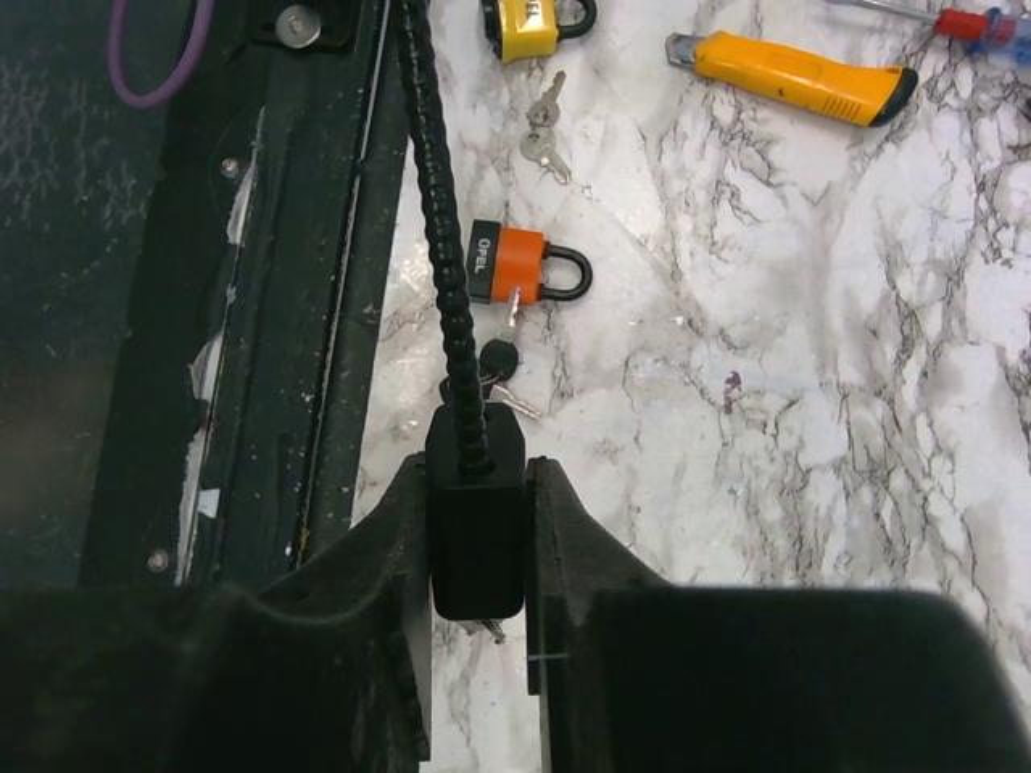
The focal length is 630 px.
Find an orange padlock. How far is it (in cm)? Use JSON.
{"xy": [506, 258], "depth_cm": 35.4}
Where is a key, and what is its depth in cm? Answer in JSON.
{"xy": [538, 140], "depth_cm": 38.7}
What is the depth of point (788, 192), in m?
0.376
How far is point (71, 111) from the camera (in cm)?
40.3
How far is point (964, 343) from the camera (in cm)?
35.8
